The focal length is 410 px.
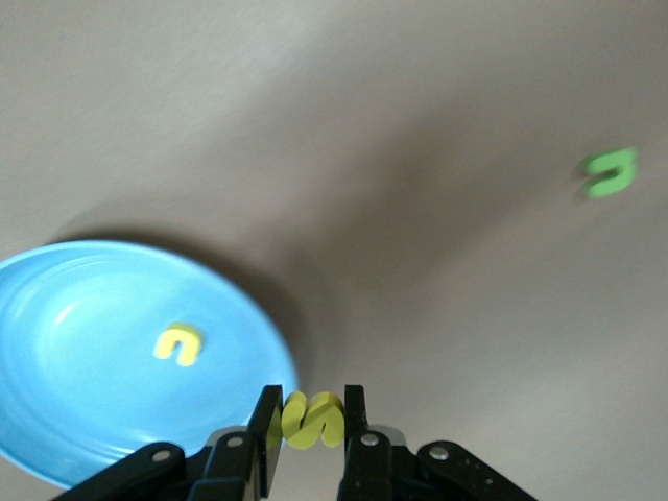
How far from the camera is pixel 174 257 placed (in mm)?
203

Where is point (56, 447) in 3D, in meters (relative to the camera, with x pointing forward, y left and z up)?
(0.267, 0.187, -0.128)

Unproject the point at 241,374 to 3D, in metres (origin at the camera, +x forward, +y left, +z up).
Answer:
(0.259, 0.061, -0.076)

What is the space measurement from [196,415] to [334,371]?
3.88 inches

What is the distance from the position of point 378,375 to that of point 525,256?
122 millimetres

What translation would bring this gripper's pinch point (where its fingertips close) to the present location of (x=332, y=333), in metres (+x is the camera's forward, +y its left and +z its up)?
(0.094, -0.007, 0.012)

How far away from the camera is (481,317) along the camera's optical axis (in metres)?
0.261

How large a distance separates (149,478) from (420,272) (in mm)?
181

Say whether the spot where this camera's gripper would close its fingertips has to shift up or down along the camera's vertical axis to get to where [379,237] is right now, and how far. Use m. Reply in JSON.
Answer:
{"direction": "up", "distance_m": 0.072}

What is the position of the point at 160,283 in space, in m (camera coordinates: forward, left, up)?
(0.230, 0.101, -0.016)

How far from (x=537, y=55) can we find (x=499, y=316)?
0.153 metres

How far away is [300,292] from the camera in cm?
24.5

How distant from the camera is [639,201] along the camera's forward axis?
236 millimetres

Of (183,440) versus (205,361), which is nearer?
(205,361)

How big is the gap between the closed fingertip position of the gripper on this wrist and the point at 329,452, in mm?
161

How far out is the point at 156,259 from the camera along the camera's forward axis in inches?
8.29

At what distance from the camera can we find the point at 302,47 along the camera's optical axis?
193 mm

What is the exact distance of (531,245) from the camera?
24.3cm

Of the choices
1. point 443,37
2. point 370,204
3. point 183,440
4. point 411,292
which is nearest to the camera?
point 443,37

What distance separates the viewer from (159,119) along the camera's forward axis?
0.202 meters

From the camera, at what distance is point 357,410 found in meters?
0.138

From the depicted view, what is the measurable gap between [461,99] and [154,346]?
0.228 metres

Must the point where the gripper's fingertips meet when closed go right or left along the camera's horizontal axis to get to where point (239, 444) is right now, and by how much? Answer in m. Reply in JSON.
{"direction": "left", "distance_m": 0.018}

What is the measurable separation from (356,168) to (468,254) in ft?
0.282

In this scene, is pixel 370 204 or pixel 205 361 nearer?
pixel 370 204

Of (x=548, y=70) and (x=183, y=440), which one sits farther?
(x=183, y=440)

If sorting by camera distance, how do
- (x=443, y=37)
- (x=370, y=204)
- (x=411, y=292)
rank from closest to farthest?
(x=443, y=37) → (x=370, y=204) → (x=411, y=292)
